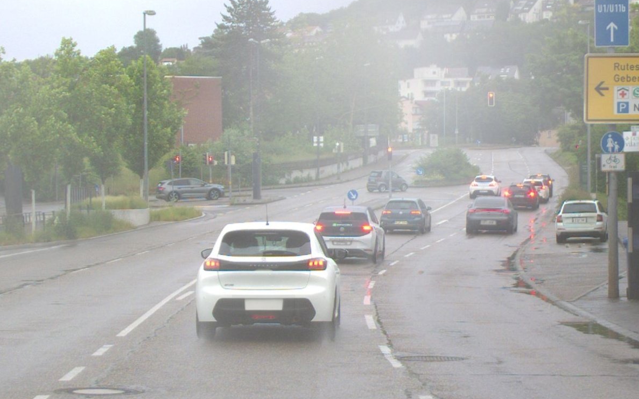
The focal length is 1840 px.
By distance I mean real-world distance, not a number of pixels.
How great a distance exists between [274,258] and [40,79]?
132 feet

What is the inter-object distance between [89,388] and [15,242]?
42390 millimetres

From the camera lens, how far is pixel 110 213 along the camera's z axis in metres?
70.9

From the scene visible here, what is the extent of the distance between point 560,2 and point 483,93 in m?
2.04

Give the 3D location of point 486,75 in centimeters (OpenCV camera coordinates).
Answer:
(293, -215, 3233)

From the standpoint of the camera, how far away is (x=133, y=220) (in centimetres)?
7607

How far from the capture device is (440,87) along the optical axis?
106ft

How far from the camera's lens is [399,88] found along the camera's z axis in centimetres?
3236

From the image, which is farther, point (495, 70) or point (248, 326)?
point (495, 70)

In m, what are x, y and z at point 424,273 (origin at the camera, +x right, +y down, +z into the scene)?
(1.83, 1.30, 32.32)

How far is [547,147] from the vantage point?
32.3m

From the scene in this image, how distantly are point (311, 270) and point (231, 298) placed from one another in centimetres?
98

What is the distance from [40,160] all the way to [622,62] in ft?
121

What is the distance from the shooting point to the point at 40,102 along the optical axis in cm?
6079

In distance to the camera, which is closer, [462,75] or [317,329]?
[317,329]

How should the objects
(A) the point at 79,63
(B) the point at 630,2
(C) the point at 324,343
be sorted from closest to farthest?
(C) the point at 324,343 < (B) the point at 630,2 < (A) the point at 79,63

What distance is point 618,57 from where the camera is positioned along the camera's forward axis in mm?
31921

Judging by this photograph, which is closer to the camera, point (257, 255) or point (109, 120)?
point (257, 255)

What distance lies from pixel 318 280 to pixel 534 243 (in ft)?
37.9

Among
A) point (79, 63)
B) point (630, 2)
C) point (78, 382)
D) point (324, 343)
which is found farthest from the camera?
point (79, 63)

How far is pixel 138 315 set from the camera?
27116 millimetres

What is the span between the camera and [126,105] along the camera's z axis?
7563cm

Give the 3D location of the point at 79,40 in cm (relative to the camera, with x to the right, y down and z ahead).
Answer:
(-913, -604, 7032)
